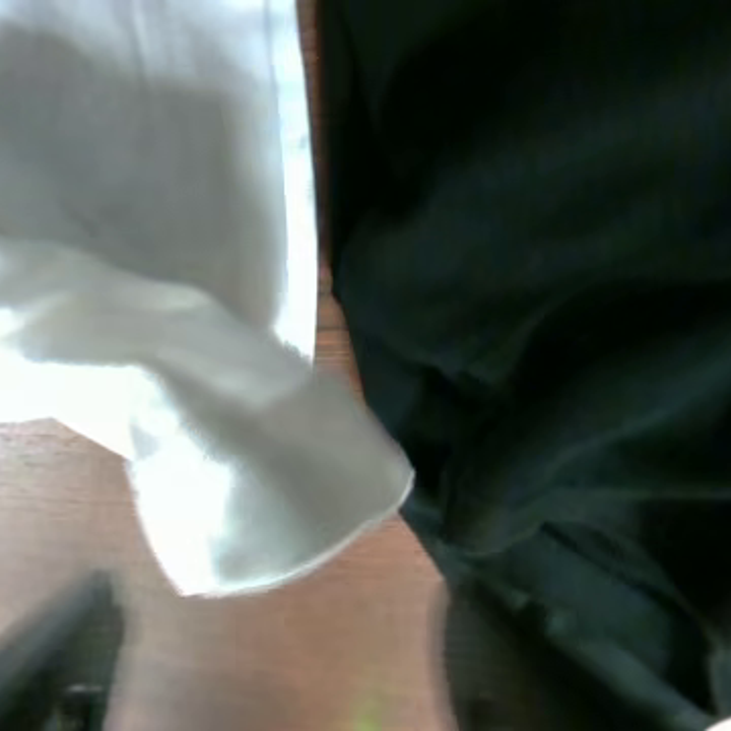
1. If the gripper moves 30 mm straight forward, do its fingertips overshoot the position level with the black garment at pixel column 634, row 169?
Nope.
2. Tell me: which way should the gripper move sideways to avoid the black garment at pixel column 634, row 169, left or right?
Left.
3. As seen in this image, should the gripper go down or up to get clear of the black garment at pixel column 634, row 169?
Down.
